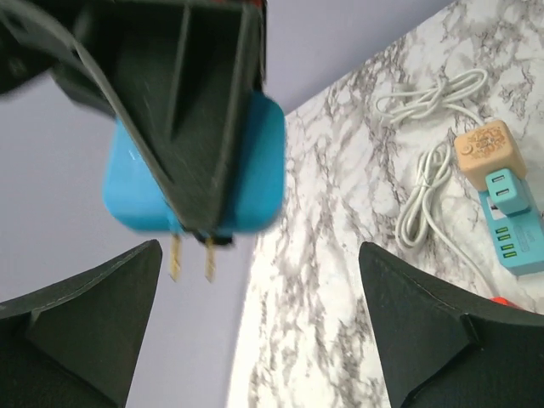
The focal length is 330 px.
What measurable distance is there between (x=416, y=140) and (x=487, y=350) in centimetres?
57.8

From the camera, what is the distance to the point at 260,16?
124 millimetres

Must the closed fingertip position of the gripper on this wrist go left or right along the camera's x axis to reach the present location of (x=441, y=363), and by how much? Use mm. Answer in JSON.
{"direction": "right", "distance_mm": 46}

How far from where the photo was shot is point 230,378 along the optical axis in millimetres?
712

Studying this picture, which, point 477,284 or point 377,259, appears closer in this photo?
point 377,259

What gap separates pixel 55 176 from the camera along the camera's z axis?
1.934 feet

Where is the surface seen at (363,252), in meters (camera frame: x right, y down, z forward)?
(0.039, 0.019, 0.145)

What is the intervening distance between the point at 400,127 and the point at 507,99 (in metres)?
0.173

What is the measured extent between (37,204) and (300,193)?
51.4cm

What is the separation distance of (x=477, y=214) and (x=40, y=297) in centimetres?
49.8

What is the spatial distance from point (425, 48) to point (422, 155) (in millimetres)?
261

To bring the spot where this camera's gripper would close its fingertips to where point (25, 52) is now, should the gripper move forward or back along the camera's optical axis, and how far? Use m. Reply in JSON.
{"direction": "forward", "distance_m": 0.021}

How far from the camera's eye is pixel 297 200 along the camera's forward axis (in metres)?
0.780

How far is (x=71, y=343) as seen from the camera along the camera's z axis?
8.4 cm

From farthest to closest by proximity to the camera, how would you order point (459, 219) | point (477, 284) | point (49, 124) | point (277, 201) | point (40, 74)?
point (49, 124)
point (459, 219)
point (477, 284)
point (40, 74)
point (277, 201)

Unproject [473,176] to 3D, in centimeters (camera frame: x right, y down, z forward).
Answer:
(23.7, -3.8, 39.5)

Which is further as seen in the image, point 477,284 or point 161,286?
point 161,286

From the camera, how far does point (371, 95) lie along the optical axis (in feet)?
2.361

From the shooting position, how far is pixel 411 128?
599 millimetres

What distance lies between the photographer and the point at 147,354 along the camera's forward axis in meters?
0.618

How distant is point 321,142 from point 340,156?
0.305 ft

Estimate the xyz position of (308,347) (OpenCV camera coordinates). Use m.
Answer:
(0.059, 0.245, 0.586)

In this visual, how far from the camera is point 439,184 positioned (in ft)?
1.628

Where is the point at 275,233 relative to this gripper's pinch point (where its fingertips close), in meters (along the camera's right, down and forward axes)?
(0.009, 0.041, 0.644)

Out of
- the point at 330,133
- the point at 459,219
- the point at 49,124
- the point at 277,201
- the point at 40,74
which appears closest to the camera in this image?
the point at 277,201

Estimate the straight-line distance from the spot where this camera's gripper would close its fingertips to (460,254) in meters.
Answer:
0.353

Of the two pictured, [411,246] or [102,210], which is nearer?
[411,246]
